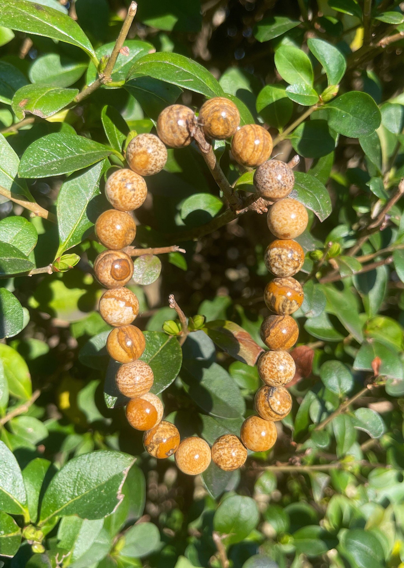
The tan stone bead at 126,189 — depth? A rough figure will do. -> 4 inches
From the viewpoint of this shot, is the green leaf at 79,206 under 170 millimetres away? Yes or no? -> yes
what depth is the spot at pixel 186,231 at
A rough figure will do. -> 5 inches
